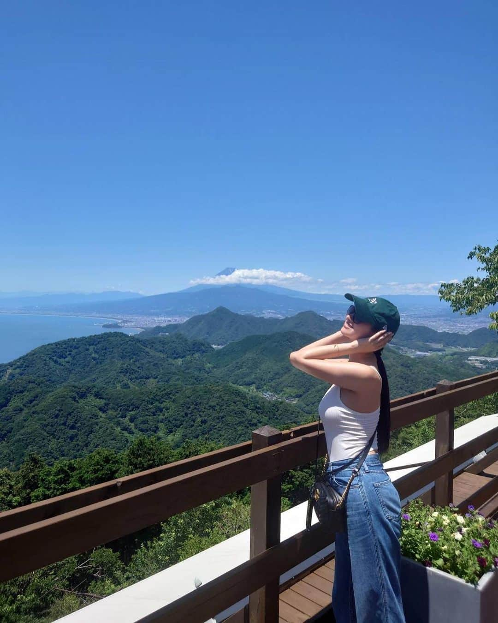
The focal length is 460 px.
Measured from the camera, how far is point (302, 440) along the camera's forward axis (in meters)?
1.69

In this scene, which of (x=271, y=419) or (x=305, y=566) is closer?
(x=305, y=566)

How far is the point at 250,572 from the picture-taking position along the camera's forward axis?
59.1 inches

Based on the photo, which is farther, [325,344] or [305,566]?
[305,566]

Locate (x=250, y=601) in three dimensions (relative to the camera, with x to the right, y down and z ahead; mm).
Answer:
(6, 1050, 1653)

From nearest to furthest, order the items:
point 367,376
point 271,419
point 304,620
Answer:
point 367,376
point 304,620
point 271,419

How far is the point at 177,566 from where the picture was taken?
259 centimetres

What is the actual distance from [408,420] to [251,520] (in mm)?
919

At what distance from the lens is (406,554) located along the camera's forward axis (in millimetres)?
1765

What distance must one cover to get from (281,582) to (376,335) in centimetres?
146

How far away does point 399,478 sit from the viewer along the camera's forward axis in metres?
2.11

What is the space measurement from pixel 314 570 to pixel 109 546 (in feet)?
77.2

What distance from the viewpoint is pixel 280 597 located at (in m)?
2.18

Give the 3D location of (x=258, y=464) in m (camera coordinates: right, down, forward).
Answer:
(0.03, 0.51, 1.51)

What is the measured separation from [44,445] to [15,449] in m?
3.85

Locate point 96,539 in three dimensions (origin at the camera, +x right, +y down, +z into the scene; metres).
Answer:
(-0.37, 0.55, 1.10)

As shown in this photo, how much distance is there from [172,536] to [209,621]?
17.6 metres

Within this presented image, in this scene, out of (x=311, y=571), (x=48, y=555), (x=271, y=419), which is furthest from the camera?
(x=271, y=419)

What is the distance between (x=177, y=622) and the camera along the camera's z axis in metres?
1.28

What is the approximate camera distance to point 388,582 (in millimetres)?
1525

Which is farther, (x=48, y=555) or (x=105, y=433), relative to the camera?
(x=105, y=433)

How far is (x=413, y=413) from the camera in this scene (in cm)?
215

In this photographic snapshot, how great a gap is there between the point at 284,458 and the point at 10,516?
86cm
